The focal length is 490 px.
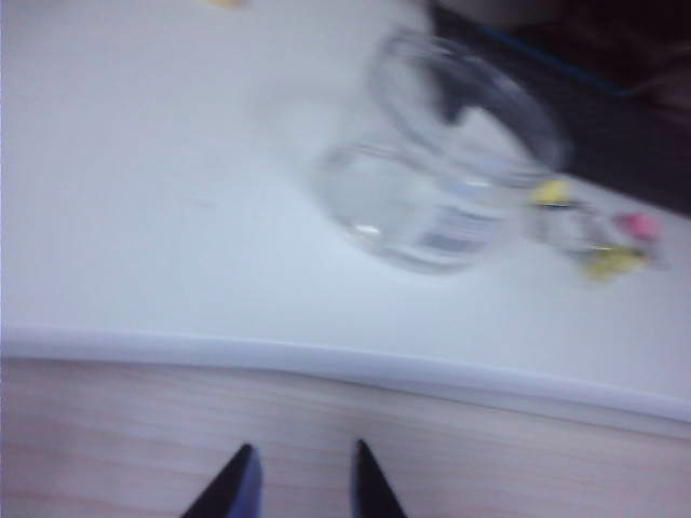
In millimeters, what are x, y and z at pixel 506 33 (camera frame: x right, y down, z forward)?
(155, -230, 501)

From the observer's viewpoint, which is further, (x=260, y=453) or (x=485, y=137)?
(x=485, y=137)

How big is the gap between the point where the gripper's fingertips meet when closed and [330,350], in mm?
92

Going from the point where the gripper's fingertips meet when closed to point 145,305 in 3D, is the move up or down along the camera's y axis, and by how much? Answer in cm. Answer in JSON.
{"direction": "up", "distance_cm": 2.3}

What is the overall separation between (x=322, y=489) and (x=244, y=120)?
0.182 m

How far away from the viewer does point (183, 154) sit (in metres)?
0.218

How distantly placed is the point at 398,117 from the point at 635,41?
1.551 ft

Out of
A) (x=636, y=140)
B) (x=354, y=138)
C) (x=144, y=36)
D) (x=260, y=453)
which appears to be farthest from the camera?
(x=636, y=140)

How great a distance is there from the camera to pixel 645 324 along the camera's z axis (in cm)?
30.2

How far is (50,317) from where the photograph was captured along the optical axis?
0.147m

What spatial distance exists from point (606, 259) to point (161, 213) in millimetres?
282

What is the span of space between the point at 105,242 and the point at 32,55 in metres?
0.110

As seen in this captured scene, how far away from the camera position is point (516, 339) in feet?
0.784

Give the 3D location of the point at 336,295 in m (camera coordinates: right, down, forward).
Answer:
(-0.008, 0.015, 0.204)

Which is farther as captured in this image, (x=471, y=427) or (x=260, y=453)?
(x=471, y=427)

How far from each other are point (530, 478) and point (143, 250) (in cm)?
22.7

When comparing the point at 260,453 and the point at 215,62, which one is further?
the point at 215,62

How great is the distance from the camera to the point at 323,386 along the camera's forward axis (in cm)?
24.2

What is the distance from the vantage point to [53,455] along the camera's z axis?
17.4 cm

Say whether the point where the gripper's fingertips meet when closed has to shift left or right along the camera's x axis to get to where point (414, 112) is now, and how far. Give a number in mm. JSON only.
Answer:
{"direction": "right", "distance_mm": 33}

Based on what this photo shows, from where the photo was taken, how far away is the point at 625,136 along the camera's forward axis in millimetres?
441

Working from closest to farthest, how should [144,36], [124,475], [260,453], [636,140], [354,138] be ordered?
[124,475] → [260,453] → [354,138] → [144,36] → [636,140]

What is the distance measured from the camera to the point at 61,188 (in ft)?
0.584

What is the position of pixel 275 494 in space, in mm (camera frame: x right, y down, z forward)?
(-32, 96, 201)

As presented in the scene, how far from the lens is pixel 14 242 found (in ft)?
0.515

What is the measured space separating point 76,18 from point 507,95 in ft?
0.741

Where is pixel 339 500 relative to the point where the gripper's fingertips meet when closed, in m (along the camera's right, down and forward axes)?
(0.003, 0.065, 0.117)
